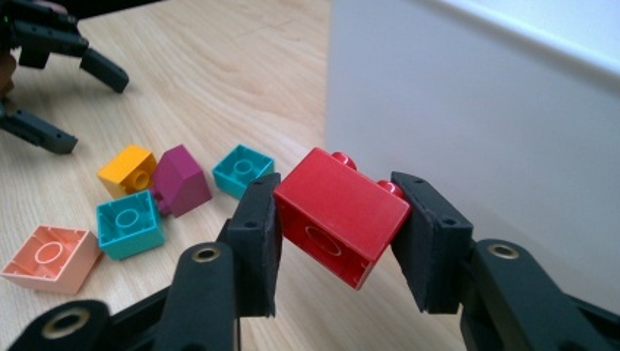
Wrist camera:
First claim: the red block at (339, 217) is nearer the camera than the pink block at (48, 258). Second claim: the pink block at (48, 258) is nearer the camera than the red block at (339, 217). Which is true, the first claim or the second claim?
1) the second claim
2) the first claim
2) the first claim
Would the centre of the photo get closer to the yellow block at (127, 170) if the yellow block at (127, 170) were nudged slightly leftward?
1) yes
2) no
2) no
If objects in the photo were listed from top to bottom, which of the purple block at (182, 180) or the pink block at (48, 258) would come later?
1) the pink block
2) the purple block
1) the pink block
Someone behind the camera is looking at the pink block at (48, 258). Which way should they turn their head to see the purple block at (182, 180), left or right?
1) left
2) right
2) right
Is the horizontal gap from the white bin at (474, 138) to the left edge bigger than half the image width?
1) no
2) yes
2) yes
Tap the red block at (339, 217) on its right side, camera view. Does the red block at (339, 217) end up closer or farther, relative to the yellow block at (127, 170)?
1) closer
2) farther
1) closer
